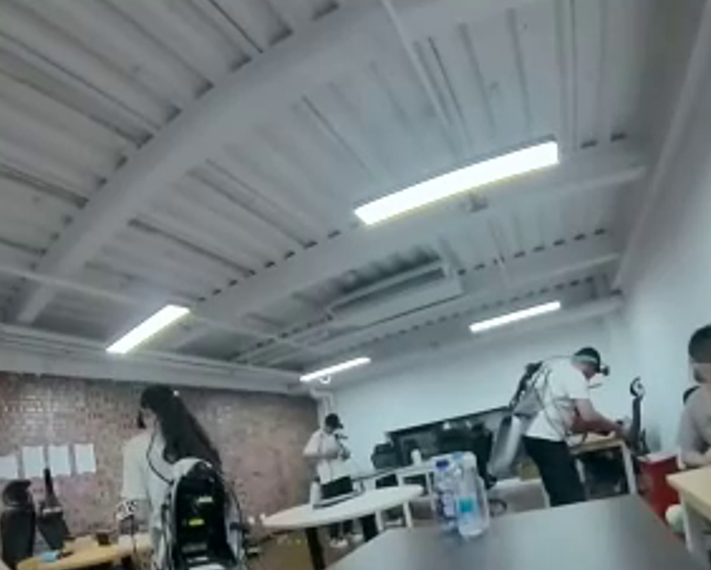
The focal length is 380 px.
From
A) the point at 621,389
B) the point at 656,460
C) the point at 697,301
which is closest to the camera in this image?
the point at 656,460

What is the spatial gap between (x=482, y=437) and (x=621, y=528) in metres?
4.064

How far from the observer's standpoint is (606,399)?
410.5cm

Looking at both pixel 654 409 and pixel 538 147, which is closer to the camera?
pixel 538 147

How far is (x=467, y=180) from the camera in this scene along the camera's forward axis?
7.384 feet

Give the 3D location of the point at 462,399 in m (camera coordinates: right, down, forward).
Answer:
(1.389, 1.478, 4.678)

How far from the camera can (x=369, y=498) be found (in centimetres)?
214.5

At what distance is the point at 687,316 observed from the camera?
254.1 cm

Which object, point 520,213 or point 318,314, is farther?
point 318,314

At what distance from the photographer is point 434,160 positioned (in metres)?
3.013

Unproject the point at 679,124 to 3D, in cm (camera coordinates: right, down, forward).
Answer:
(205.2, -125.9, 202.6)

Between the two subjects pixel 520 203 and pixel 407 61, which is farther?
pixel 520 203

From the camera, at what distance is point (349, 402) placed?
523.0cm

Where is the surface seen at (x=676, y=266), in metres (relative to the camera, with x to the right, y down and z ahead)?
(2.724, -0.349, 2.631)

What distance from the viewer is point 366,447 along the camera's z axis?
4.978 meters

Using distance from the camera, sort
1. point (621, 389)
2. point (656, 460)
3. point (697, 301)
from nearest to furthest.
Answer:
1. point (656, 460)
2. point (697, 301)
3. point (621, 389)

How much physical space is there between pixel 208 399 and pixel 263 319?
1395mm

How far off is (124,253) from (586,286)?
5336 millimetres

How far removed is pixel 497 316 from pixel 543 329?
2.121 ft

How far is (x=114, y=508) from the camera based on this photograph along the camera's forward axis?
3595 mm

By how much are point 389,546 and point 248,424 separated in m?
4.626

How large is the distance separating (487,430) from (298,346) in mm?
2732

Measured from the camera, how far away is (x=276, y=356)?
17.285 ft
